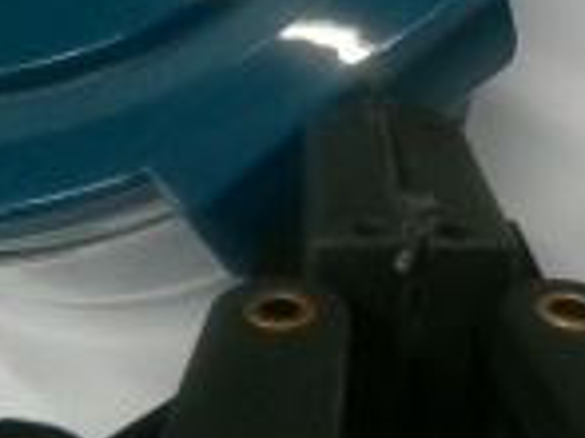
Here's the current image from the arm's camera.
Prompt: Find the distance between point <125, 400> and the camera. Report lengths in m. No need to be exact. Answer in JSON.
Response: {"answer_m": 0.16}

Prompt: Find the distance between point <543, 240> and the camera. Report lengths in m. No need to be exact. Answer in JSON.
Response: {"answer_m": 0.16}

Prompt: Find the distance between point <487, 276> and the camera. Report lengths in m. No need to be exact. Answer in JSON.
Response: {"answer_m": 0.07}

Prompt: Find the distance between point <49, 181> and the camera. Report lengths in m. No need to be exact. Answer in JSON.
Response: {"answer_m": 0.09}

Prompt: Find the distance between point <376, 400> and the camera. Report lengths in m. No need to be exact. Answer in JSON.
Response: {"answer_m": 0.08}

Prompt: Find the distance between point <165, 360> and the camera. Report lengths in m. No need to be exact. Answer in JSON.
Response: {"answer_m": 0.16}

